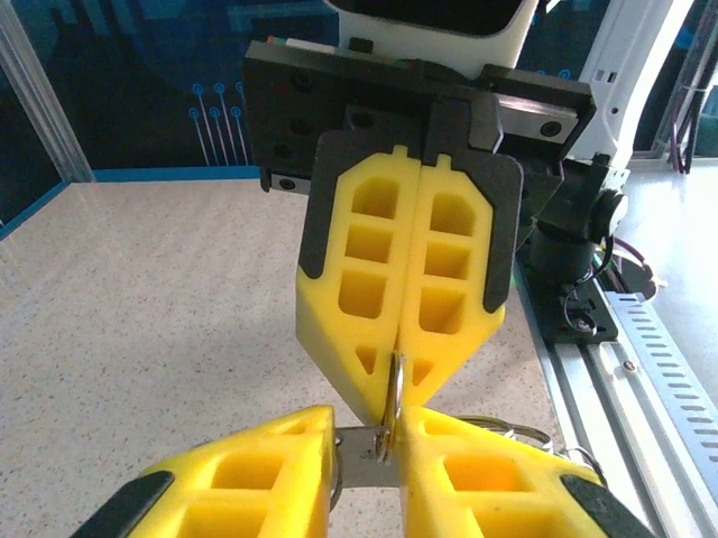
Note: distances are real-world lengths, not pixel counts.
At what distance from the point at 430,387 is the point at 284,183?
0.317 ft

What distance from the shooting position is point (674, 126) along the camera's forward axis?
0.644 meters

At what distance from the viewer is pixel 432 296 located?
10.4 centimetres

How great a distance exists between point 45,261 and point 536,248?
0.614 metres

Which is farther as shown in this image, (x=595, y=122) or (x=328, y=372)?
(x=595, y=122)

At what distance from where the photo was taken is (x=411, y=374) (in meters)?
0.099

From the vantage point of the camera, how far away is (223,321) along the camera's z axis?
0.468m

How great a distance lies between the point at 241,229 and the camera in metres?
0.605

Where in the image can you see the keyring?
[395, 386]

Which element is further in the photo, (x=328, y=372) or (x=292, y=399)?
(x=292, y=399)

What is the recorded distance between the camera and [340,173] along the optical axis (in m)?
0.106

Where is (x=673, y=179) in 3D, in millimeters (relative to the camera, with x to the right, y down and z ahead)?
(467, -131, 641)

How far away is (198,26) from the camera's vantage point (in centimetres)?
64.4

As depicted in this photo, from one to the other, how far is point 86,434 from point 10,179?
1.746ft

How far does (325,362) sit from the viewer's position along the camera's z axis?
106 millimetres

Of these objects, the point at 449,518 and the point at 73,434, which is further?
the point at 73,434

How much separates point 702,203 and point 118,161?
94.2cm

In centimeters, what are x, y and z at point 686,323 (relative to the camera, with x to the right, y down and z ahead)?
(32.3, 5.4, 42.6)
